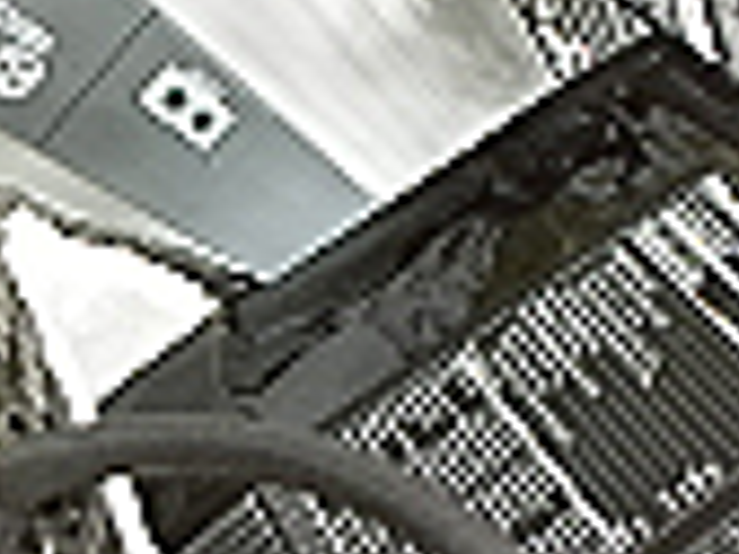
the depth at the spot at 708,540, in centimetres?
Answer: 19.0 centimetres
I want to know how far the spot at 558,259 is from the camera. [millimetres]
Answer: 233 millimetres
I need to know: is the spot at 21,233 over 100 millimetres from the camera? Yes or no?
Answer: yes
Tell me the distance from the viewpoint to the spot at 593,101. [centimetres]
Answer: 25.5 centimetres
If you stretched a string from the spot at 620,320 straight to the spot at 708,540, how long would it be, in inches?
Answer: 2.4 inches
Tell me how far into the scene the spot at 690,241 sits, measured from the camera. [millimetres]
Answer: 227 millimetres
